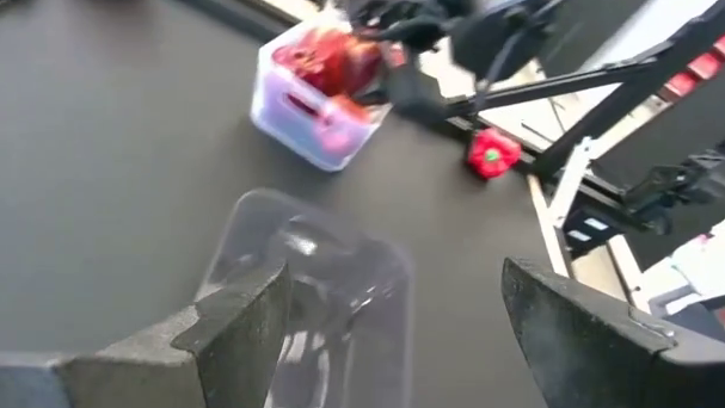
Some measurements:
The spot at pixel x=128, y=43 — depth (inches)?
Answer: 16.5 in
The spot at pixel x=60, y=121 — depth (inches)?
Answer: 12.9 in
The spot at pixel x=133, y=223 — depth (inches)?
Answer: 12.0 in
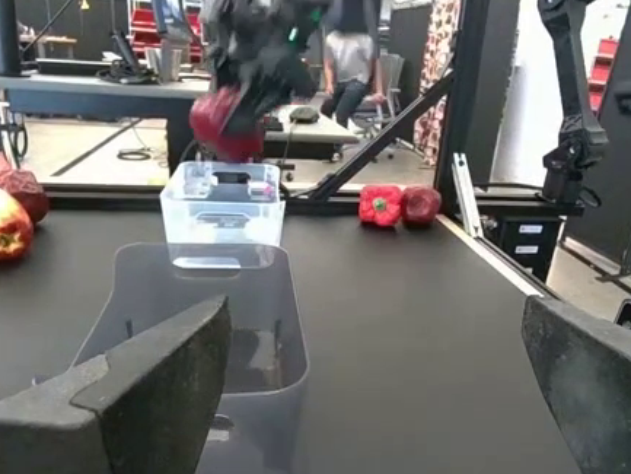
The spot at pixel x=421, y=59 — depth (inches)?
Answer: 179.2 in
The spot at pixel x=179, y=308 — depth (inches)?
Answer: 16.3 in
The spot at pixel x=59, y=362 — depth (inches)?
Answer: 15.0 in
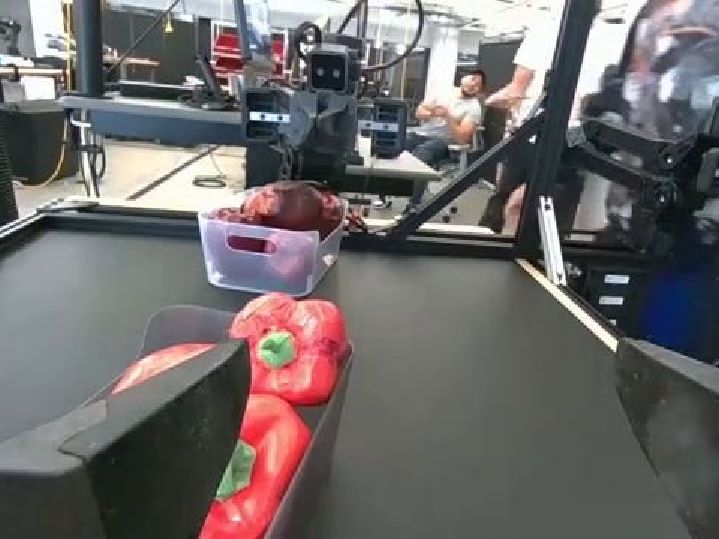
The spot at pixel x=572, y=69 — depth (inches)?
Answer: 27.2 in
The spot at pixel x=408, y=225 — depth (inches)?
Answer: 30.3 in
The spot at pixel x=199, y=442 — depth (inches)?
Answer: 3.4 in
